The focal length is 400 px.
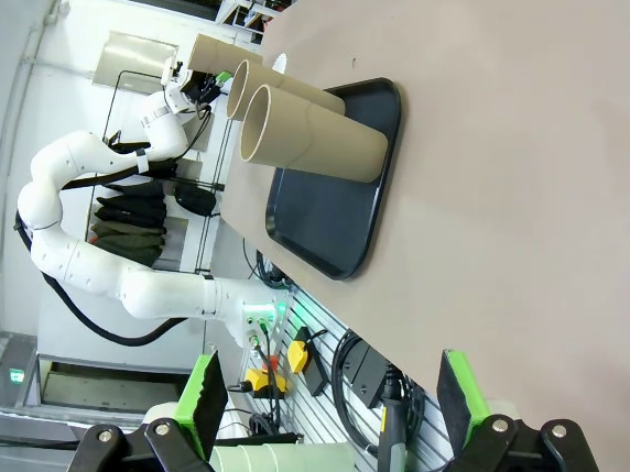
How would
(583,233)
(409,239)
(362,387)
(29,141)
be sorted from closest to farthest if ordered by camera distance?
(583,233) < (409,239) < (362,387) < (29,141)

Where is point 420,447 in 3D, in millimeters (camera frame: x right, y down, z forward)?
(156, 314, 524)

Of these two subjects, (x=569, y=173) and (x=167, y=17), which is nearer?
(x=569, y=173)

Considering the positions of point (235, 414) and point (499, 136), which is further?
point (235, 414)

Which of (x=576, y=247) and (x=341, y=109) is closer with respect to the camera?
(x=576, y=247)

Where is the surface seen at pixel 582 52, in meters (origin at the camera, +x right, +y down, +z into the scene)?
(0.214, -0.151, 0.247)

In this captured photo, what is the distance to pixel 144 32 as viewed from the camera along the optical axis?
363.2 centimetres

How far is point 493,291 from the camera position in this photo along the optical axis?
0.309m

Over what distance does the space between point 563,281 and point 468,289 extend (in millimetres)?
94

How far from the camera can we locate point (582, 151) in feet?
0.818

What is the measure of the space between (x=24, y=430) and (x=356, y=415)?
3.337 meters

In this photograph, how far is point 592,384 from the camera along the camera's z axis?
21.5 cm

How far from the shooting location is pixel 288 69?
82.9cm

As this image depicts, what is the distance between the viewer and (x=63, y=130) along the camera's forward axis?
3525 mm

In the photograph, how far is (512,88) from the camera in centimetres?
31.3

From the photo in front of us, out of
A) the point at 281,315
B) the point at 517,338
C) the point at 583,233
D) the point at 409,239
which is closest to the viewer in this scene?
the point at 583,233

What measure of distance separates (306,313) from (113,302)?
3857 mm

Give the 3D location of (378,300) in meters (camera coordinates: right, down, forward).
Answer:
(0.071, 0.073, 0.444)

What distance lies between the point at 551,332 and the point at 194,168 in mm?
4310

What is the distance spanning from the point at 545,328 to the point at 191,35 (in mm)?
4497

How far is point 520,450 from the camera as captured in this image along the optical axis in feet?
0.289

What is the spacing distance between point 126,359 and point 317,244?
443.7 cm

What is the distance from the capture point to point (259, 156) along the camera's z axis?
1.321ft
